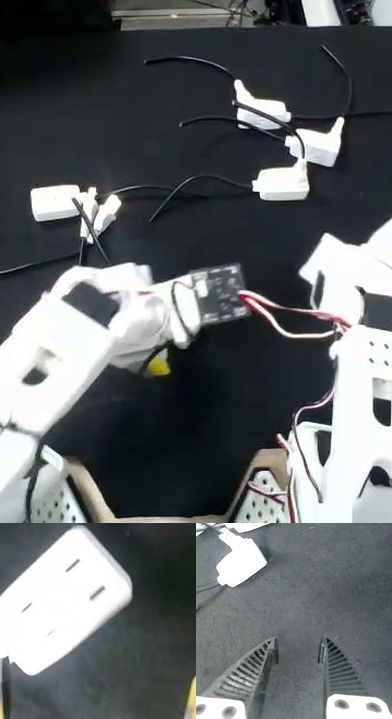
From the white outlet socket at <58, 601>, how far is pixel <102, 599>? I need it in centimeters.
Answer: Approx. 1.5cm.
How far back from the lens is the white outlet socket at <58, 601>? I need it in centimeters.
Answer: Approx. 14.2cm.
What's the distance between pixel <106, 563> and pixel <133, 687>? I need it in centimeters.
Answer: Approx. 5.2cm.
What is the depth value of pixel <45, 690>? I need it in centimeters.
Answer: Approx. 16.6cm.
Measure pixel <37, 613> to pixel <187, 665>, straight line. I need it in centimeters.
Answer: Approx. 5.9cm.
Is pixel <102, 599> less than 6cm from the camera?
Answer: No.
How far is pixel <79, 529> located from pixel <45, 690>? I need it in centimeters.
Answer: Approx. 6.9cm.
